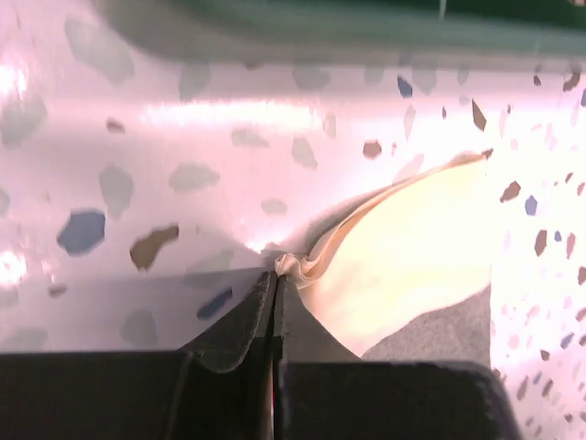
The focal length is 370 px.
- distance camera to point (346, 91): 15.0 cm
- point (356, 198) distance to camera: 16.4 cm
- front-most of point (528, 347), point (84, 32): Point (84, 32)
- depth to point (90, 211): 11.7 cm
